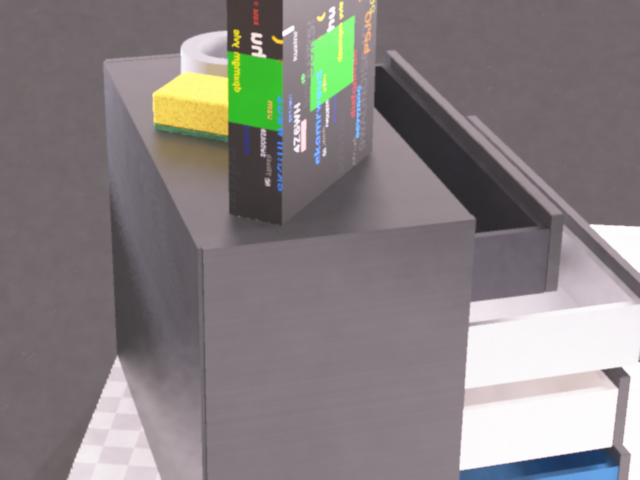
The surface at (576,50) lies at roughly 5.02 meters from the camera.
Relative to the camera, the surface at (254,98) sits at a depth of 1.31 meters.
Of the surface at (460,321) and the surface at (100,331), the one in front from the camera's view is the surface at (460,321).
